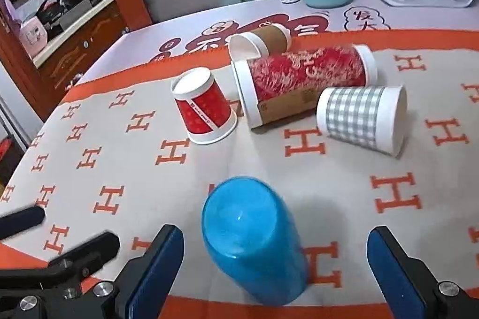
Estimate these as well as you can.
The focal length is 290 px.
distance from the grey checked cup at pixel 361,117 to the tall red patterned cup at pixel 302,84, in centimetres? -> 8
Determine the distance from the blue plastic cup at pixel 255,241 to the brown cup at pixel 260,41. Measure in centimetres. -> 34
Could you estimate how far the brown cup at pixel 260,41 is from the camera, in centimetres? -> 41
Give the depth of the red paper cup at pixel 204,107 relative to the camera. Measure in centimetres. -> 34
